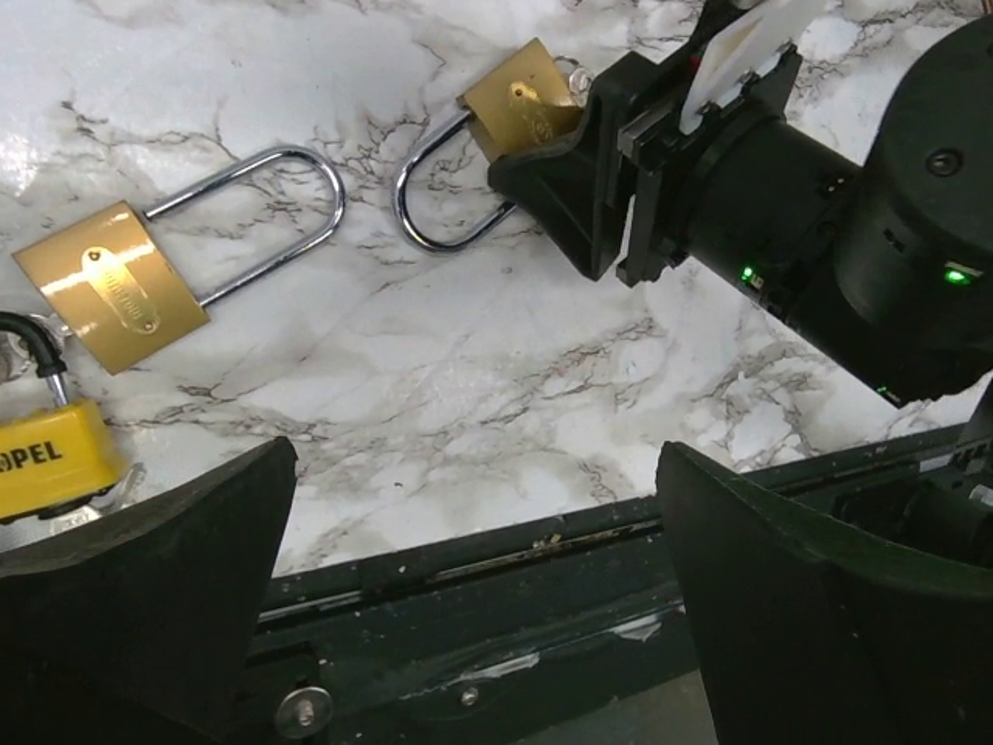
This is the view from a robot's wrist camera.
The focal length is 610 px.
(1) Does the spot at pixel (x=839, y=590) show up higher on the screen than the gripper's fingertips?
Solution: No.
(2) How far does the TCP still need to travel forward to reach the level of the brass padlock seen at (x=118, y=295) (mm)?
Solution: 98 mm more.
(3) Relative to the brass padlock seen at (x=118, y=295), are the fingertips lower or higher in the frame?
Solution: In the frame, the fingertips appear lower than the brass padlock seen at (x=118, y=295).
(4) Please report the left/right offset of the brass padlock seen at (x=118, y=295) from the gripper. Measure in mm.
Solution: Roughly 145 mm left for the brass padlock seen at (x=118, y=295).
